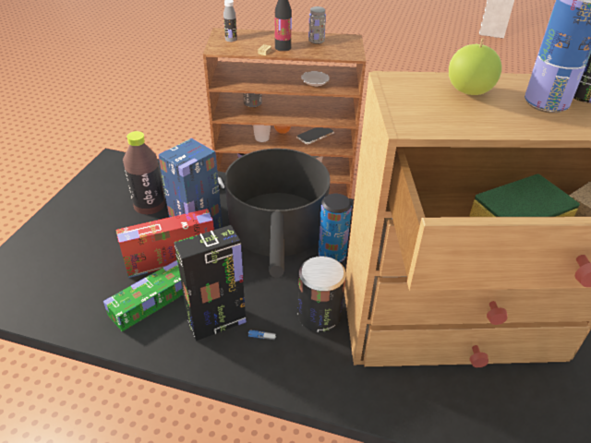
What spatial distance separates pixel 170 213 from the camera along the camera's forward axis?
103.8 cm

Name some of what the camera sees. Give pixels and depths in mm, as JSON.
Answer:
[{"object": "can", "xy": [334, 226], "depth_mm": 944}, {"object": "box", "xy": [191, 180], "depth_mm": 952}, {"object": "bottle", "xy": [143, 175], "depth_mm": 1048}]

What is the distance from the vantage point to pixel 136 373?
0.846 metres

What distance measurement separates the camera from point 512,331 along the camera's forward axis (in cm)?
78.2

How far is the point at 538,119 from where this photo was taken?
0.610 m

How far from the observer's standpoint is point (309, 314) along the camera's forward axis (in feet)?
2.834

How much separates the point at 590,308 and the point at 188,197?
671 mm

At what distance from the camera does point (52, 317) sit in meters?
0.907

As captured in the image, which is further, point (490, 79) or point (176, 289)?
point (176, 289)

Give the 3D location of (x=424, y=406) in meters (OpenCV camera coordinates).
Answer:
(0.191, 0.275, 0.791)

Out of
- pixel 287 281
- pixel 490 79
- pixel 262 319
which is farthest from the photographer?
pixel 287 281

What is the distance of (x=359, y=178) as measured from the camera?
77.5cm

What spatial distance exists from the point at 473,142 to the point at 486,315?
294 millimetres

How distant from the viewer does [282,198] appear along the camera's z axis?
115.0 cm

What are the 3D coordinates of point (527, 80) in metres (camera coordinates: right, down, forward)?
(0.301, -0.183, 0.685)

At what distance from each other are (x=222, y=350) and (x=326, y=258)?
221 millimetres

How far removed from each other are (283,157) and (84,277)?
0.440 meters
